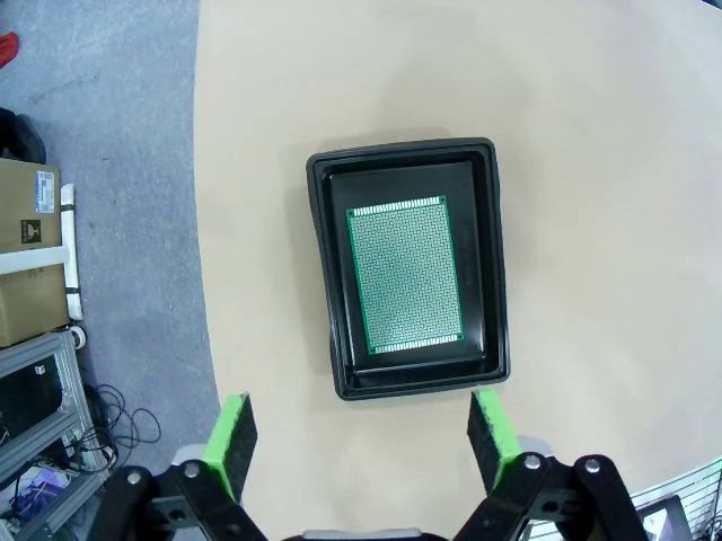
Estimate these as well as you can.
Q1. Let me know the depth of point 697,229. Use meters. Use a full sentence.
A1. The camera is separated from point 697,229 by 0.315 m.

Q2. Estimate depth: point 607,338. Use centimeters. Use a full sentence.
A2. From the lens, point 607,338 is about 33.1 cm away.

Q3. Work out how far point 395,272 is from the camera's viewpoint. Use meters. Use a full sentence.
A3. The estimated depth of point 395,272 from the camera is 0.323 m.

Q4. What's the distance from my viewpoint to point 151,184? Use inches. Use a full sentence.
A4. Measured from the camera, point 151,184 is 45.8 in away.

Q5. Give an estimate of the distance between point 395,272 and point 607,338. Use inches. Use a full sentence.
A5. Taking depth into account, point 395,272 and point 607,338 are 8.4 in apart.

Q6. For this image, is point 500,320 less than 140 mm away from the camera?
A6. No

